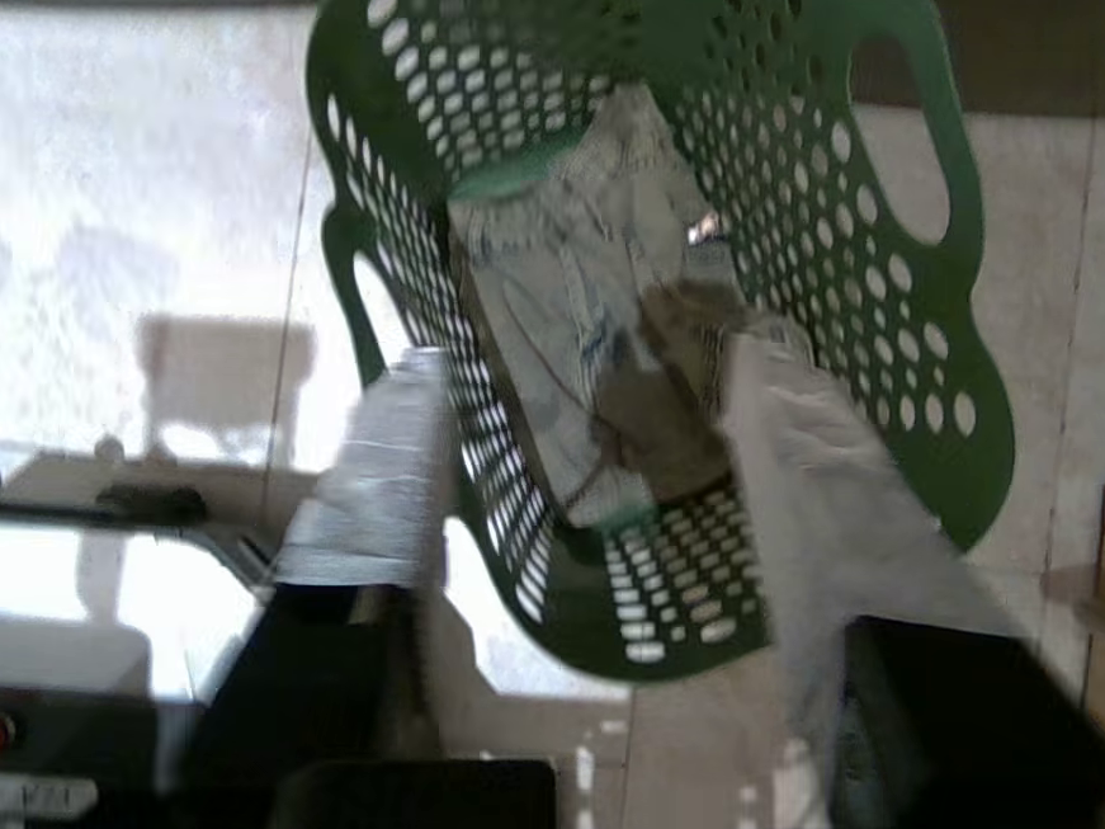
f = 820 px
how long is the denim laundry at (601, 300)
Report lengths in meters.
0.288 meters.
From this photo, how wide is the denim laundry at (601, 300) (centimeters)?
20.4 centimeters.
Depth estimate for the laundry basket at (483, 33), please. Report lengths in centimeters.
50.3 centimeters.
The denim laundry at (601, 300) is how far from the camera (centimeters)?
64.4 centimeters.
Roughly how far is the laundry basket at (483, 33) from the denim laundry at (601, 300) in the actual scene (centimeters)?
22.3 centimeters.
